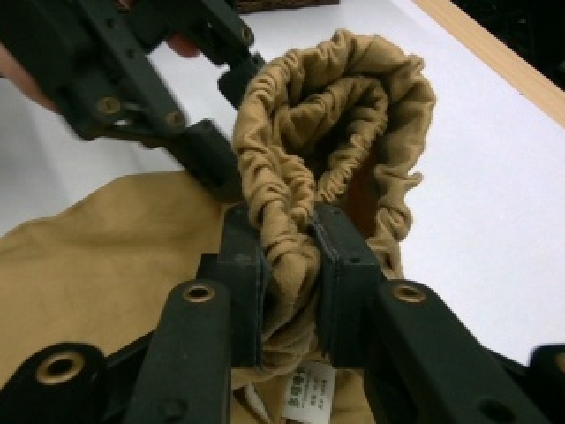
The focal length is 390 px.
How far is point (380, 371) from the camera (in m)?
0.071
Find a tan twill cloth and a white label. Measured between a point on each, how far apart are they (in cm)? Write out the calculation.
Tan twill cloth: at (73, 280), depth ~ 18.4 cm
White label: at (309, 393), depth ~ 14.9 cm
Gap across the image ~ 11.5 cm
Depth gap = 18.4 - 14.9 = 3.5 cm
Straight-line distance = sqrt(gap across the image**2 + depth gap**2) = sqrt(11.5**2 + 3.5**2) = 12.0 cm
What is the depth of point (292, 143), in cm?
12.2
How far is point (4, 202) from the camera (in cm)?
20.0
